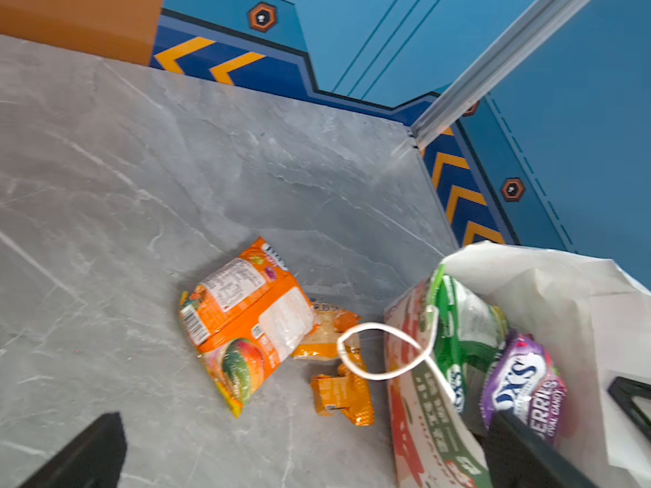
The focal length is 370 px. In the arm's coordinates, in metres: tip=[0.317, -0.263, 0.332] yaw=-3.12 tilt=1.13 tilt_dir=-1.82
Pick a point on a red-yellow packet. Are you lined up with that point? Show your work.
Red-yellow packet: pixel (248, 311)
Going straight down, the gripper lands at: (115, 477)
Error right in the picture ≈ 0.089 m
Error up in the picture ≈ 0.139 m
Picture right, in the arm's axes = (cos(yaw), sin(yaw)) = (cos(-3.12), sin(-3.12)) = (-1.000, -0.022)
Picture up, in the arm's axes = (-sin(yaw), cos(yaw)) = (0.022, -1.000)
Move = error right * picture right + error up * picture up = 0.089 * (-1.000, -0.022) + 0.139 * (0.022, -1.000) = (-0.086, -0.141) m
New position = tip + move = (0.317, -0.263) + (-0.086, -0.141) = (0.231, -0.404) m
Distance to move = sqrt((-0.086)^2 + (-0.141)^2) = 0.165 m
Lined up (within 0.02 m)? 0.165 >= 0.02, so no
